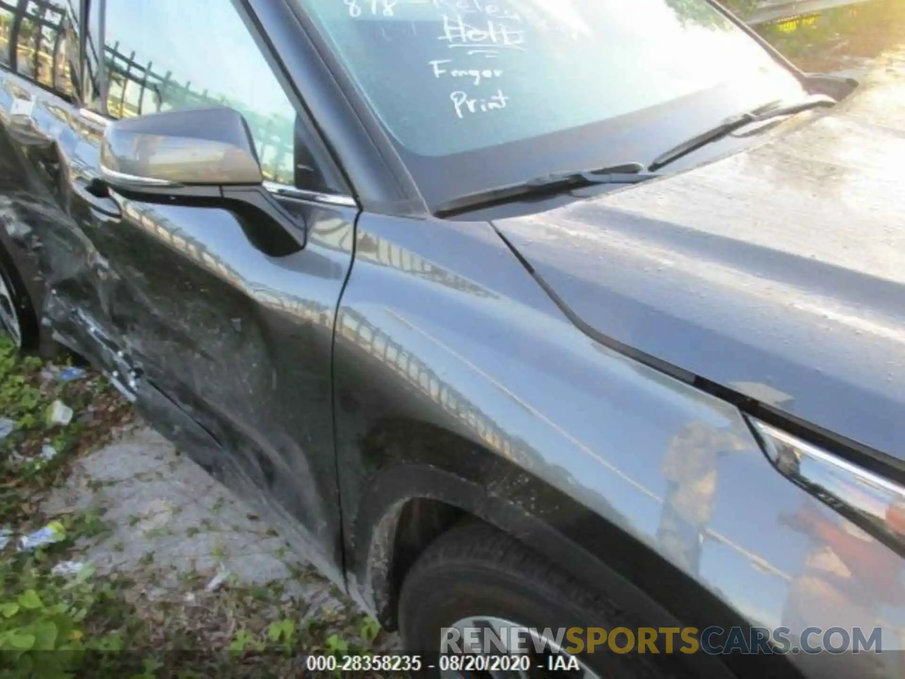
<question>Is distance camera to the mirror housing at (198, 170) smaller than 10 feet?</question>
<answer>yes</answer>
<question>If you measured straight from the mirror housing at (198, 170) to pixel (837, 401) with a ruler, what would you get? I need it in feet. Round it. Leave out the unit.</question>
<answer>3</answer>
<question>How far is pixel (728, 116) from where the picture was taken? I need it in feet. Round it. Leave out the unit.</question>
<answer>7</answer>
<question>Could you estimate how far pixel (837, 401) is from the camera? I need it in feet. Round it. Leave out the unit.</question>
<answer>5</answer>
